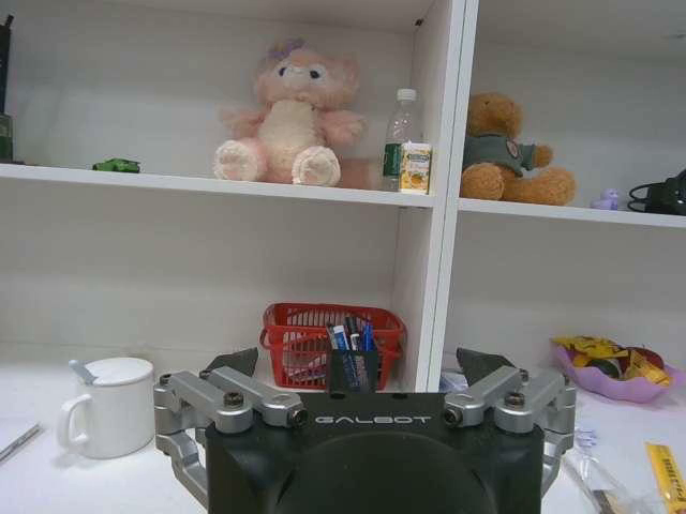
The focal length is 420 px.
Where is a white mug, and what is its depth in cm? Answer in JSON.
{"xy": [108, 405], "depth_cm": 48.7}
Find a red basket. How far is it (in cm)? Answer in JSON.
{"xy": [312, 333], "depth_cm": 69.2}
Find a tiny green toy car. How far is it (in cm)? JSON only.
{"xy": [116, 165], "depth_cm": 64.0}
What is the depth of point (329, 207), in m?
0.855
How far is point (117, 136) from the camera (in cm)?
81.0
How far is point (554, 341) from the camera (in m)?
0.921
